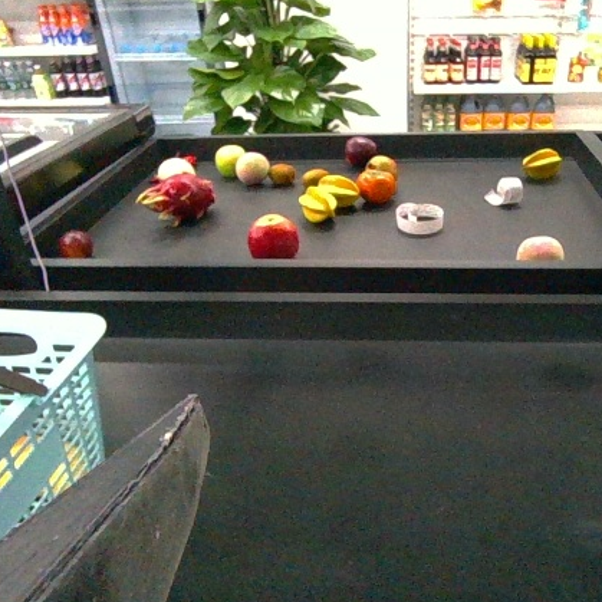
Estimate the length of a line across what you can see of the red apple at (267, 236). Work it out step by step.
True size ≈ 9.0 cm
Edges: (247, 236), (298, 236)
Apparent size = 298 − 247 = 51 px
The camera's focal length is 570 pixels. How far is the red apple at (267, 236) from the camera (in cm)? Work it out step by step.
Distance = focal length × true size / apparent size = 570 × 9.0 / 51 = 100.6 cm
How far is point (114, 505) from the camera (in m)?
0.071
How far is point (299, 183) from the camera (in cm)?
137.9
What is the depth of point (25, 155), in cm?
118.0
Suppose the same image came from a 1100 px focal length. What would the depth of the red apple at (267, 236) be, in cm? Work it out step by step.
Distance = focal length × true size / apparent size = 1100 × 9.0 / 51 = 194.1 cm
